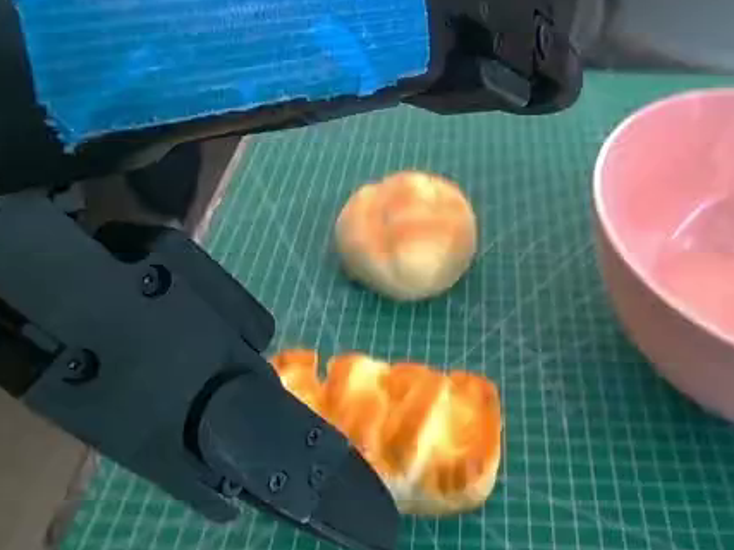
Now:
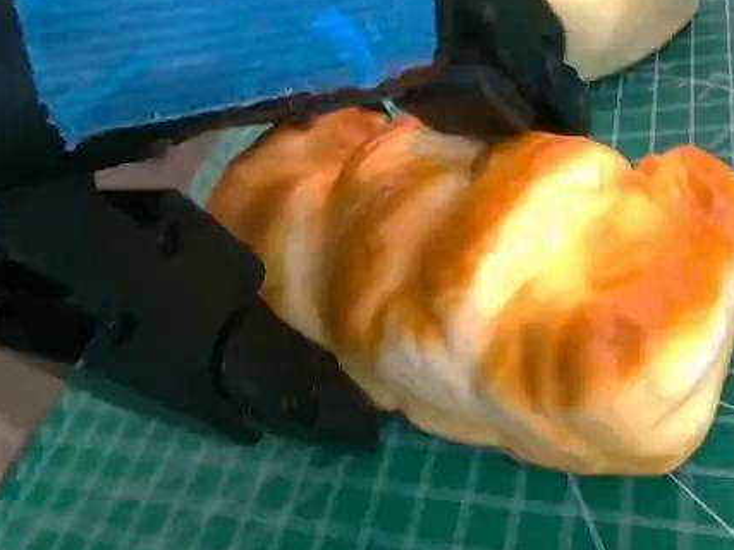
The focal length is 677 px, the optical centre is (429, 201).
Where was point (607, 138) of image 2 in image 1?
[425, 336]
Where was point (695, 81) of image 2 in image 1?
[467, 309]
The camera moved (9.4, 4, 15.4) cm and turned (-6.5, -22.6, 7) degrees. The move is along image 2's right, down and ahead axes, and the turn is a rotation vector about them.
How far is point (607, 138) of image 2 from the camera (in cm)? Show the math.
Match in image 1: (425, 336)
Lens distortion: small
Corrected for the turn = (425, 336) rotated by (6.5, 22.6, -7) degrees = (717, 247)
Disparity in x = 717 - 607 = 110 px
Pixels from centre = 717 - 429 = 288 px
Depth = (focal length * move right - pixels from centre * move ahead) / disparity = (677 * 9.4 - 288 * 15.4) / 110 = (6363.8 - 4435.2) / 110 = 1928.6 / 110 = 17.5 cm
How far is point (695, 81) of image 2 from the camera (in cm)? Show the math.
Match in image 1: (467, 309)
Lens distortion: small
Corrected for the turn = (467, 309) rotated by (6.5, 22.6, -7) degrees = (764, 215)
Disparity in y = 215 - 81 = 134 px
Pixels from centre = 215 - 201 = 14 px
Depth = (focal length * move down - pixels from centre * move ahead) / disparity = (677 * 4 - 14 * 15.4) / 134 = (2708 - 215.6) / 134 = 2492.4 / 134 = 18.6 cm
